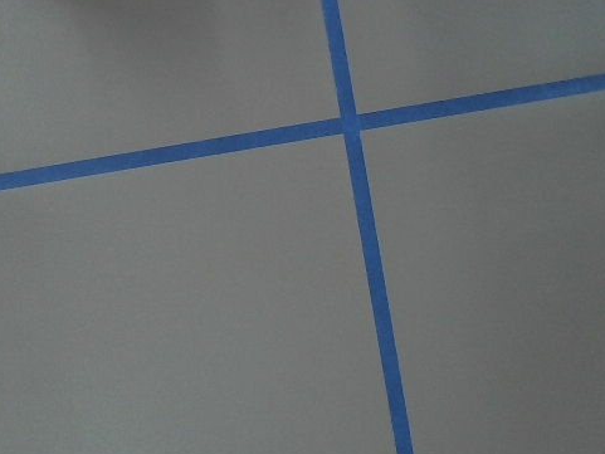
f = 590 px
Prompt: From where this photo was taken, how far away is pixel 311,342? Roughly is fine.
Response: 35 centimeters.

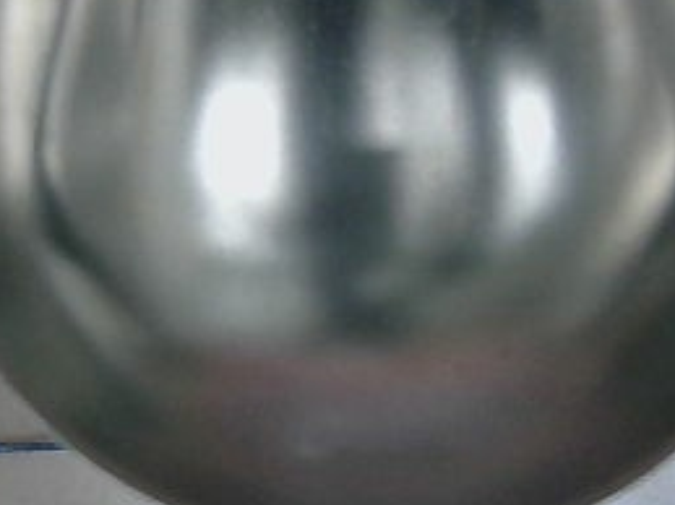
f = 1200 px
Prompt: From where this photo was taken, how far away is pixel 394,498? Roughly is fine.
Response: 11 centimeters.

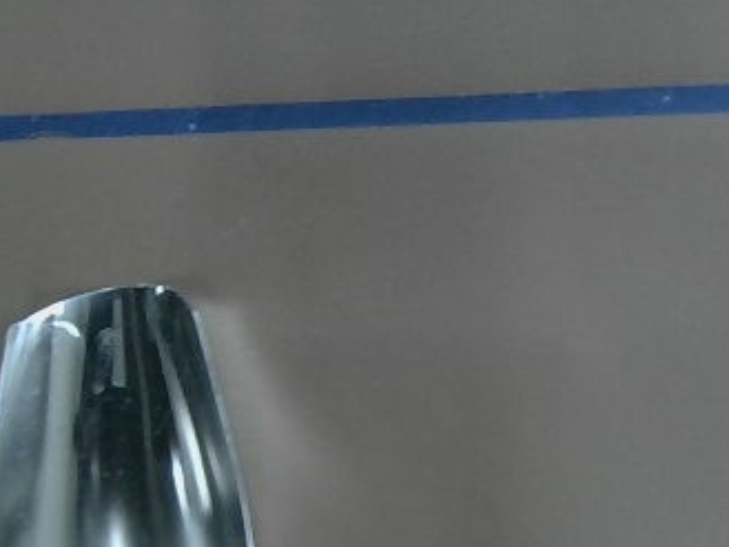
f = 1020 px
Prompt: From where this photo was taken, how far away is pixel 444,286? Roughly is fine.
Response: 36 centimeters.

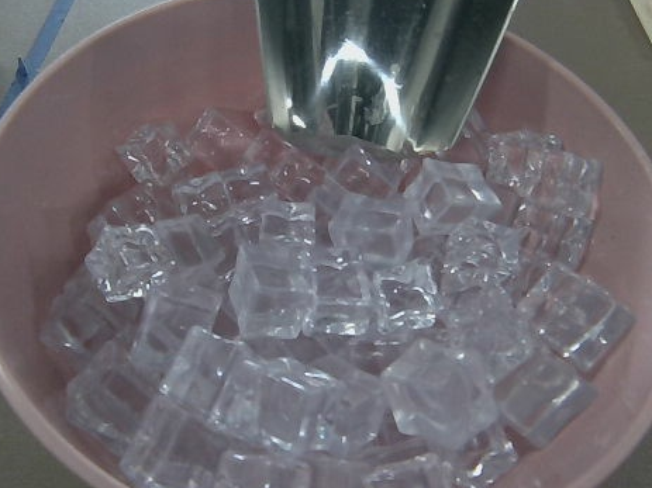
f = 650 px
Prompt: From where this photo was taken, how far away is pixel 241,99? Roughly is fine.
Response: 27 centimeters.

